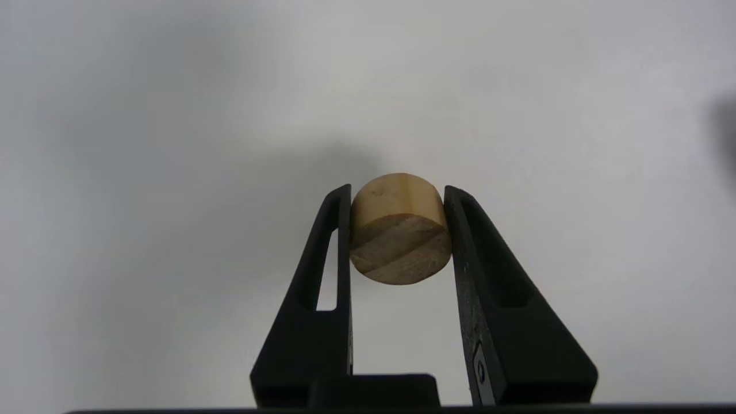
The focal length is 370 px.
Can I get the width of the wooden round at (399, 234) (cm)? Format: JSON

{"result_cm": 3.0}

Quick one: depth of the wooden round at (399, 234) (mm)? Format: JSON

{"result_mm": 117}

